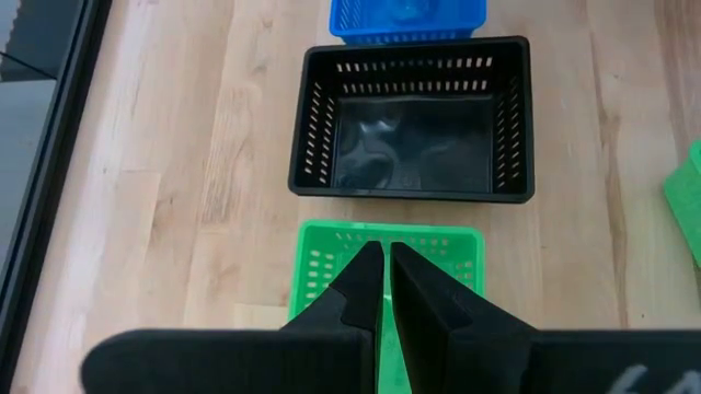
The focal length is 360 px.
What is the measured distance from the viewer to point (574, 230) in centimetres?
24.9

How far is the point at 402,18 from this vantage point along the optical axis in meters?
0.317

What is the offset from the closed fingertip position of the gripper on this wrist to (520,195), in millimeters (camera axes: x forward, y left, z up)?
(96, -87, 22)

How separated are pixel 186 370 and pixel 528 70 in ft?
0.811

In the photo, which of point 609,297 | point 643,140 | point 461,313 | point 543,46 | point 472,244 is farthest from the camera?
point 543,46

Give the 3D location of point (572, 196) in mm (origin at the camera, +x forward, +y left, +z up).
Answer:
(255, -158, 3)

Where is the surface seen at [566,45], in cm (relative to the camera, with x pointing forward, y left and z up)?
(28.4, -17.2, 12.5)

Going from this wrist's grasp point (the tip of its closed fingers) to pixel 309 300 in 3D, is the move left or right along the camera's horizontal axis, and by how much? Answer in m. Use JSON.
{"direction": "left", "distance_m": 0.037}

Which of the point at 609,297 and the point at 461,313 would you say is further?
the point at 609,297

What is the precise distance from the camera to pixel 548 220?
0.833 feet

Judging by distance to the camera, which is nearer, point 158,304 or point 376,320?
point 376,320

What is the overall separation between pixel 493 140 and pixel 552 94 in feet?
0.207

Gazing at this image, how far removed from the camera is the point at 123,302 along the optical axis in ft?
0.994

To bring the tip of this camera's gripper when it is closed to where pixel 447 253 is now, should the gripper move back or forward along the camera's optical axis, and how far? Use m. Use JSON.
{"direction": "forward", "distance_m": 0.129}

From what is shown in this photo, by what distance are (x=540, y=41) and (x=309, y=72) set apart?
19.3cm

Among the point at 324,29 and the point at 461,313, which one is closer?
the point at 461,313

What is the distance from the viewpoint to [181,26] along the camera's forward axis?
1.213ft

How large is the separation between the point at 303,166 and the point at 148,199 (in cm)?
17.3

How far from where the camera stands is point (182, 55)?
0.360m

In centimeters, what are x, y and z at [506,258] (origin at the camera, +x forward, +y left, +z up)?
(25.3, -11.0, -4.2)

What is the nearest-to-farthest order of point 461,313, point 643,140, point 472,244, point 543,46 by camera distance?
point 461,313 < point 472,244 < point 643,140 < point 543,46

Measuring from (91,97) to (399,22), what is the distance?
1.065 ft

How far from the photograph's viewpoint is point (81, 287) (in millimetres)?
314

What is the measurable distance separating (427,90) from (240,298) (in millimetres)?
224

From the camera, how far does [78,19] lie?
1.246 ft

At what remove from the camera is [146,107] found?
35.1 centimetres

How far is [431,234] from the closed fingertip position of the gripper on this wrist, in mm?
108
